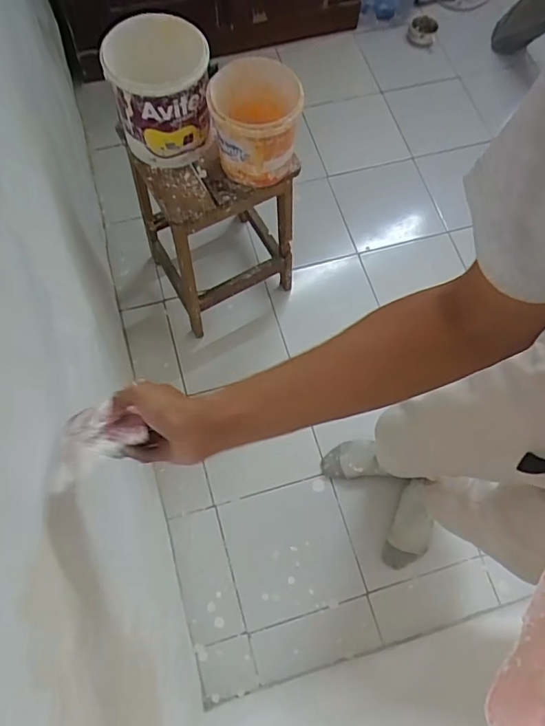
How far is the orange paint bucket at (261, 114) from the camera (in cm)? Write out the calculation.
Opposite edges: (254, 56), (255, 188)
Actual size ≈ 24.1 cm
Size in pixels = sqrt((255 - 254)^2 + (188 - 56)^2) = 132 px
Focal length ≈ 510 px
Distance from the camera = focal length * actual size / size in pixels = 510 * 24.1 / 132 = 93.1 cm
